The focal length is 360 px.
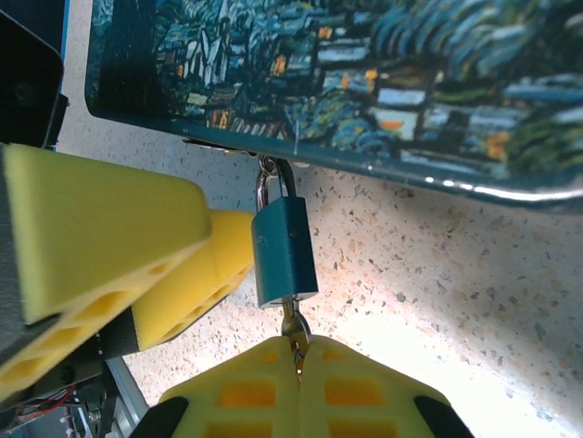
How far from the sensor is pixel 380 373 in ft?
0.233

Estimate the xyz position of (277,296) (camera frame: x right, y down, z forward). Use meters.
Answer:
(-0.003, 0.018, 0.086)

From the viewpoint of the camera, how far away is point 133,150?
0.311 m

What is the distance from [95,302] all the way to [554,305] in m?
0.113

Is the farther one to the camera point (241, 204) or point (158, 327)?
point (241, 204)

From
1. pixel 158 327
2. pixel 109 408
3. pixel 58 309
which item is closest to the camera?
pixel 58 309

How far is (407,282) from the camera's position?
126mm

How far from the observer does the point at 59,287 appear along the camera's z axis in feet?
0.211

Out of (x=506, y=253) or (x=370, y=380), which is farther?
(x=506, y=253)

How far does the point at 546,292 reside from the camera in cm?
9.7

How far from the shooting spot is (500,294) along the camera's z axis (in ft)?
0.344

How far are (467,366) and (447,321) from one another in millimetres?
14

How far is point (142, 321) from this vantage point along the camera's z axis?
0.440 ft

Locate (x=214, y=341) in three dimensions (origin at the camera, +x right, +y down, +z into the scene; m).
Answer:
(-0.046, 0.073, 0.215)

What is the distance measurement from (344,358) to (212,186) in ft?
0.525

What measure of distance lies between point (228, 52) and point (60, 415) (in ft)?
1.750

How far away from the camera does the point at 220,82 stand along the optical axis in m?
0.077

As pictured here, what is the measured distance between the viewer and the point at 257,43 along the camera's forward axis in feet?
0.222

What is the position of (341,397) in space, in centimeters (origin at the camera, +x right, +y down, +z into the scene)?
(1.0, 3.5, 7.1)

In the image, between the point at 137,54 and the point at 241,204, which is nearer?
the point at 137,54

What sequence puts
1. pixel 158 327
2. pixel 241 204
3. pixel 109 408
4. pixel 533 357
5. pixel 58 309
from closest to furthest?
pixel 58 309 < pixel 533 357 < pixel 158 327 < pixel 241 204 < pixel 109 408

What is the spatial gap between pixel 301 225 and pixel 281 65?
1.56 inches

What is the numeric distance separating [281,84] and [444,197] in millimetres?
77
